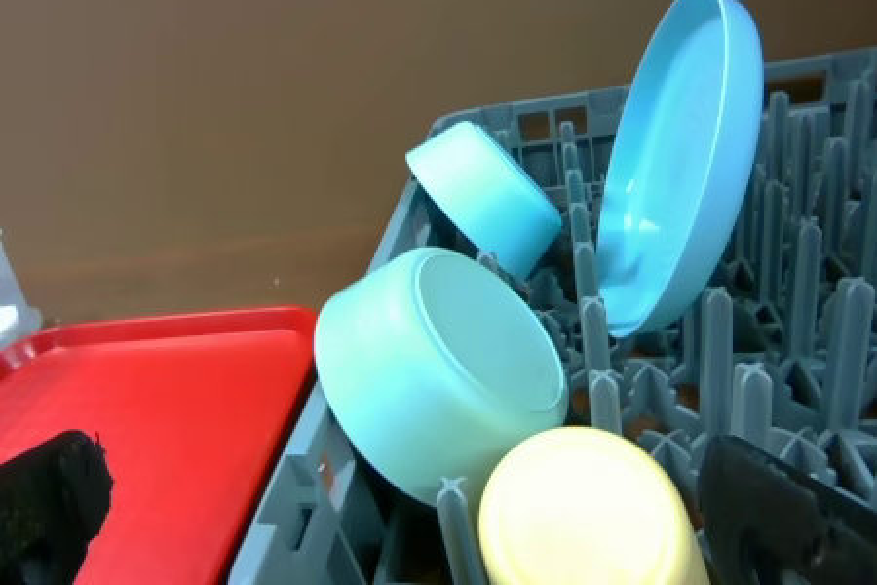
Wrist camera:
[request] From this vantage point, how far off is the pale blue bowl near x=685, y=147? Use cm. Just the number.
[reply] 37.2
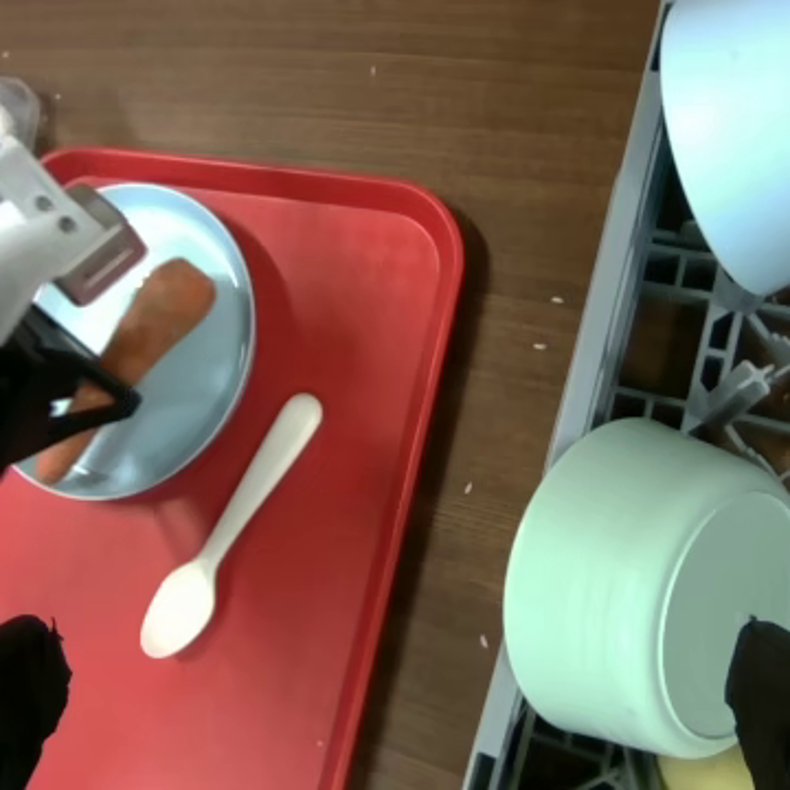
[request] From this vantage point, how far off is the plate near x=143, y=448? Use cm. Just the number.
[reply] 39.1
